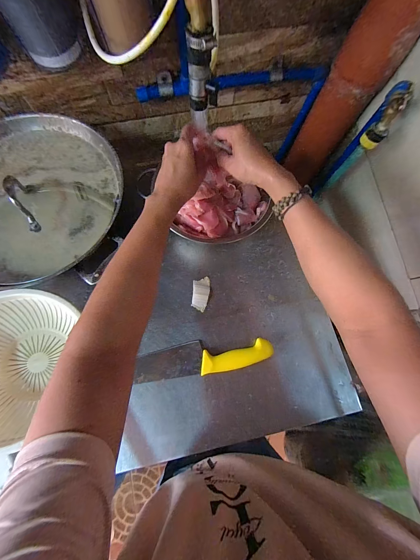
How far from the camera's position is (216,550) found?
0.193 m

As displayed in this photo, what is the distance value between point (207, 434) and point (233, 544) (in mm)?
198

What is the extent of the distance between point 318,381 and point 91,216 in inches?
20.30

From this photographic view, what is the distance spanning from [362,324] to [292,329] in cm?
21.3

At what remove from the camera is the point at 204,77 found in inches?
11.11

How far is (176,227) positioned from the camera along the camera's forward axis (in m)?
0.418

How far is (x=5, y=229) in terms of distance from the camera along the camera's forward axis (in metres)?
0.432

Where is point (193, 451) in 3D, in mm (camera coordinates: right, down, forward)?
(-27, 280, 387)

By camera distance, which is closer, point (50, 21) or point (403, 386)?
point (403, 386)

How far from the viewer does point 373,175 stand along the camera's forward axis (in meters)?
0.543

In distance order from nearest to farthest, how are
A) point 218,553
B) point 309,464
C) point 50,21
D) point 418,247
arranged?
point 218,553 → point 50,21 → point 418,247 → point 309,464

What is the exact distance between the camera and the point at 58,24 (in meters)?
0.327

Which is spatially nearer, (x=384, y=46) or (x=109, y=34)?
(x=109, y=34)

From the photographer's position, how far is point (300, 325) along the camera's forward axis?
0.449 m

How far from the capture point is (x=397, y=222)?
50.7cm

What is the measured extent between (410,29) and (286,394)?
24.37 inches

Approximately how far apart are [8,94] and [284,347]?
2.371 feet

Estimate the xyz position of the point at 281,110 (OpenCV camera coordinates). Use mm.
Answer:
(187, -444, 619)

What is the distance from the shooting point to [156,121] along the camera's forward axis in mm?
578

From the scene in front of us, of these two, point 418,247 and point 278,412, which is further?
point 418,247

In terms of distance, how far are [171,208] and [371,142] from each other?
40.5 centimetres

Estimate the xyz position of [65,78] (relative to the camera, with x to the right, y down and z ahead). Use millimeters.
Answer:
(-279, -388, 454)

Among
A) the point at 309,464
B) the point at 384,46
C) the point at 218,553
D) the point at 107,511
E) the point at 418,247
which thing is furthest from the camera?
the point at 309,464
